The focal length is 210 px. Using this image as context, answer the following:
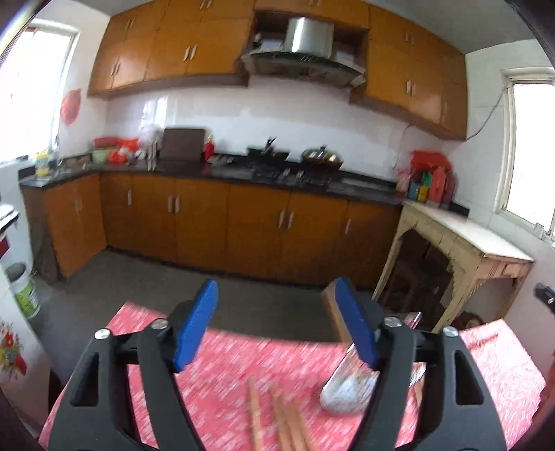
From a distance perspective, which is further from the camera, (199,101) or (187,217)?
(199,101)

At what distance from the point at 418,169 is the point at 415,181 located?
0.381 feet

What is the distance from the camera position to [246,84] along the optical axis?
148.3 centimetres

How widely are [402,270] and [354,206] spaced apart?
51.6cm

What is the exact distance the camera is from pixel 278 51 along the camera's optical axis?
3.450 feet

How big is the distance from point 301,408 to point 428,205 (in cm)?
173.2

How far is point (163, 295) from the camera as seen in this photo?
3.902ft

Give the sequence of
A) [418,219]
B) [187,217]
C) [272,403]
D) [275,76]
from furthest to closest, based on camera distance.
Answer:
[275,76] → [187,217] → [418,219] → [272,403]

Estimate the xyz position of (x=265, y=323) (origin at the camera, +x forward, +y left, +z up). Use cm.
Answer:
(116.4, 6.7, -57.4)

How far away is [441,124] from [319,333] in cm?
185.0

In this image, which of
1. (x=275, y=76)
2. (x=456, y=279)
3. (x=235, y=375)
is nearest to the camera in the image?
(x=235, y=375)

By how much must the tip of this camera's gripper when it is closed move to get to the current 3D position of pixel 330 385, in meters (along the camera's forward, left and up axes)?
(0.121, -0.081, -0.207)

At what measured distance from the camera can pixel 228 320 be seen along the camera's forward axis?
1.13 m

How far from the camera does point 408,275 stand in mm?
1089

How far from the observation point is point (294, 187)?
4.179 feet

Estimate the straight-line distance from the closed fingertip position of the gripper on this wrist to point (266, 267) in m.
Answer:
1.38

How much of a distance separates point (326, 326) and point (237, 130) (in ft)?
5.34

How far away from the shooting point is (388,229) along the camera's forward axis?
1.35 meters

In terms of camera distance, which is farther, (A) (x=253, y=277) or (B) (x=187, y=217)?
(A) (x=253, y=277)

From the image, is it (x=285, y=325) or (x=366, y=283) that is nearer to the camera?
(x=285, y=325)

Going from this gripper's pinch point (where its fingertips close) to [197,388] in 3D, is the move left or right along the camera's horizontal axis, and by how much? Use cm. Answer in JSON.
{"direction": "left", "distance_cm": 12.6}

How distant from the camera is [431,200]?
58.51 inches

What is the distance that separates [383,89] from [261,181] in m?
1.13

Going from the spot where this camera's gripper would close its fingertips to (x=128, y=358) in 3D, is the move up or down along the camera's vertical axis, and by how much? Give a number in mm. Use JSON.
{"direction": "down", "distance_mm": 18}

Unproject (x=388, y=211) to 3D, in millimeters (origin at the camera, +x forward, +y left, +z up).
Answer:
(1310, -753, 93)

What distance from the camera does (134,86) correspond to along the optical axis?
124.7cm

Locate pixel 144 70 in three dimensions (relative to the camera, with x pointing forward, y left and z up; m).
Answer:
(1.126, 1.071, 1.252)
